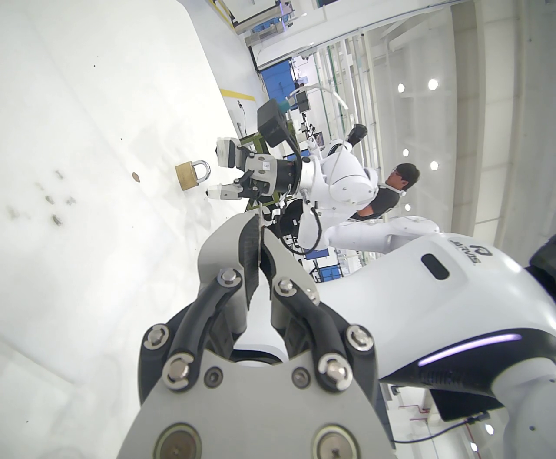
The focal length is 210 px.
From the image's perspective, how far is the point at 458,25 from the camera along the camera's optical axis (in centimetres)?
279.3

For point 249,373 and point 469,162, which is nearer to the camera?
point 249,373

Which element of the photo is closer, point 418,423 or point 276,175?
point 276,175

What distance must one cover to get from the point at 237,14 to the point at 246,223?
229.04 inches

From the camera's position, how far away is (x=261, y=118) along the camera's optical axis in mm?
274

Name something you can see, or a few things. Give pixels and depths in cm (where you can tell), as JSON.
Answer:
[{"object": "key", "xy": [259, 214]}, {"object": "padlock", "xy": [191, 174], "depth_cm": 36.9}]

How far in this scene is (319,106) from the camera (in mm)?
5097

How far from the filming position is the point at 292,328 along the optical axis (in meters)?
0.085

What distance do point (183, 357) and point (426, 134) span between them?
5.914 metres

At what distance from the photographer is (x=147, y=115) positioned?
0.332 meters

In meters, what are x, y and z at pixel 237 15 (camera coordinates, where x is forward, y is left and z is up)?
(3.916, 0.526, 4.368)

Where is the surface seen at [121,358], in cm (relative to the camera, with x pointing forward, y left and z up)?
(20.4, 14.6, -13.0)

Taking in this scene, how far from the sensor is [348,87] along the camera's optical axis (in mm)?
4801

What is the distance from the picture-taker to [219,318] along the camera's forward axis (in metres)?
0.080

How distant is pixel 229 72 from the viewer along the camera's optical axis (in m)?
3.276

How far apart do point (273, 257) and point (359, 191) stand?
0.291 meters

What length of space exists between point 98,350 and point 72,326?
3.5 cm

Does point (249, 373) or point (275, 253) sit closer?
point (249, 373)
